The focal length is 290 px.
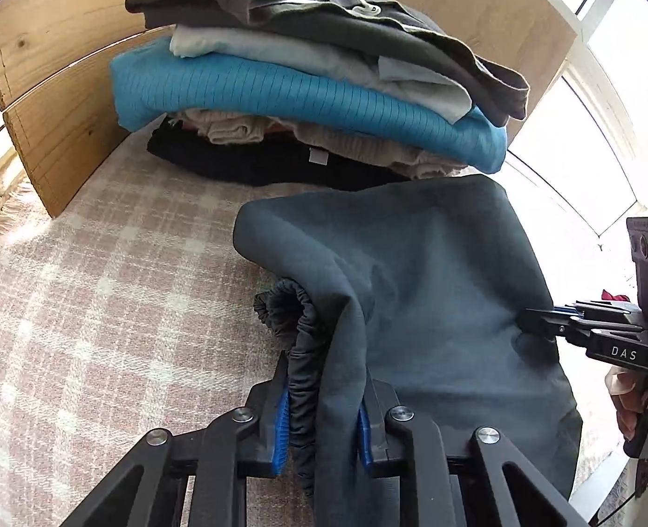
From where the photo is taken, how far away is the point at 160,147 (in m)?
0.183

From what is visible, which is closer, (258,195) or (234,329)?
(234,329)

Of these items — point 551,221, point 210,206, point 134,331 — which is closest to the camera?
point 134,331

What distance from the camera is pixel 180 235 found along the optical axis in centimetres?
17.0

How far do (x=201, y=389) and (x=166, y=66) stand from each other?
19.1 centimetres

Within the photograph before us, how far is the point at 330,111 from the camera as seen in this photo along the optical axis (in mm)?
166

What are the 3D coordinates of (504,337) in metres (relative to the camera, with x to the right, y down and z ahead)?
(0.138, 0.054, 0.183)

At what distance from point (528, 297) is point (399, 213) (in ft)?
0.419

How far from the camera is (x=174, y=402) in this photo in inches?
4.54

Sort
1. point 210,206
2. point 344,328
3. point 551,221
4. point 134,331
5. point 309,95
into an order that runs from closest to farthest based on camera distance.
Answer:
1. point 344,328
2. point 134,331
3. point 309,95
4. point 210,206
5. point 551,221

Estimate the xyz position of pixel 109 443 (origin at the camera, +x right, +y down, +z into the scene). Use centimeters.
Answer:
(-10.4, 8.4, 8.9)

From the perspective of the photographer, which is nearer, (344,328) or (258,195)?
(344,328)

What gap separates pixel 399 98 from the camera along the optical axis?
0.168m

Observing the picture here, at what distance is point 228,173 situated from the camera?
20.6 centimetres

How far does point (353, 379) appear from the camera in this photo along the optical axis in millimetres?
87

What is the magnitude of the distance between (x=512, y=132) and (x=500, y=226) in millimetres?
430

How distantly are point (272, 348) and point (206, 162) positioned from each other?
0.475ft

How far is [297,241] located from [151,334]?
9.3 centimetres

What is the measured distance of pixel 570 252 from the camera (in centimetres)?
49.9

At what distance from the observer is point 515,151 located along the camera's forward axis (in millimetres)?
607

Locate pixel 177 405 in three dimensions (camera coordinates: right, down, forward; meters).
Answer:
(-0.072, 0.068, 0.115)

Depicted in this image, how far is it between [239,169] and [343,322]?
160 millimetres

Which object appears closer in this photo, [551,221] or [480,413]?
[480,413]
